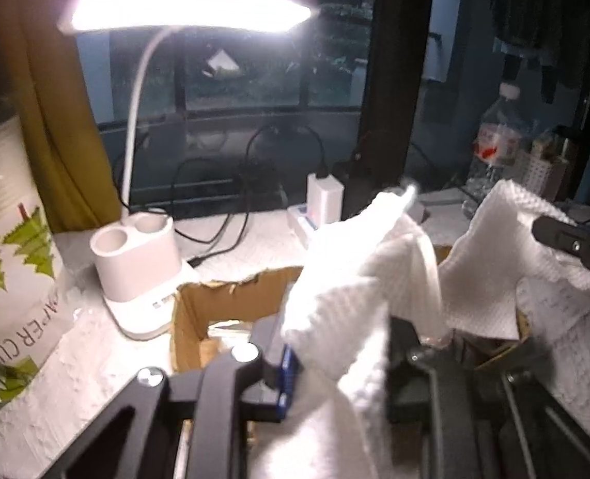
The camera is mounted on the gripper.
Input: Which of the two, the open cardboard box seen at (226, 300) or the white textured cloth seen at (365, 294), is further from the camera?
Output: the open cardboard box
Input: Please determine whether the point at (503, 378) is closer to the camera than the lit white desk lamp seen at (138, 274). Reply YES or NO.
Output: YES
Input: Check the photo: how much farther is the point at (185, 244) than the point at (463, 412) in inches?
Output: Around 12.6 inches deeper.
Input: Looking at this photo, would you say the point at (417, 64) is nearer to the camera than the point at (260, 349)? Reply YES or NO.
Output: NO
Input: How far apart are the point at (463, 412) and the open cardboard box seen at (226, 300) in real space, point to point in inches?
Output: Looks like 8.4 inches.
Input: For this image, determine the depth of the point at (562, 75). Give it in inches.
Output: The camera is 37.4 inches from the point at (562, 75).
